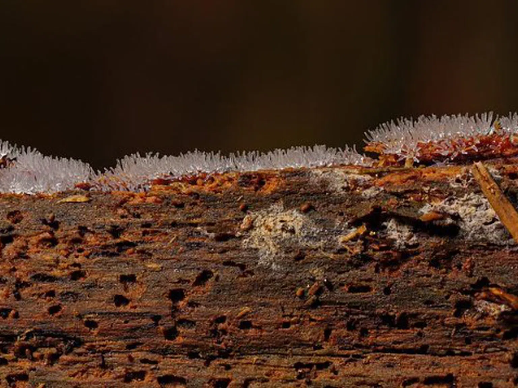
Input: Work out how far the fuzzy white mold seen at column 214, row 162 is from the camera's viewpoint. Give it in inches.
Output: Estimated at 4 inches.
